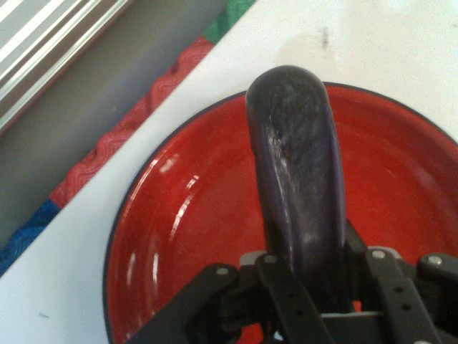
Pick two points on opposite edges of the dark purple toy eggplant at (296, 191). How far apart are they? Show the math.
True size ≈ 3.1 cm
Edge pixels: (260, 197), (342, 184)
Apparent size = sqrt((342 - 260)^2 + (197 - 184)^2) = 83 px
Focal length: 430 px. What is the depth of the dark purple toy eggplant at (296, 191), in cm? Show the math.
Distance = focal length * true size / apparent size = 430 * 3.1 / 83 = 16.1 cm
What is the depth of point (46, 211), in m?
0.56
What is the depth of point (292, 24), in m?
0.33
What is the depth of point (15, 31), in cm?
36.6
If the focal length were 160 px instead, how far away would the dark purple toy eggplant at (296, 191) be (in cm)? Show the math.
Distance = focal length * true size / apparent size = 160 * 3.1 / 83 = 6.0 cm
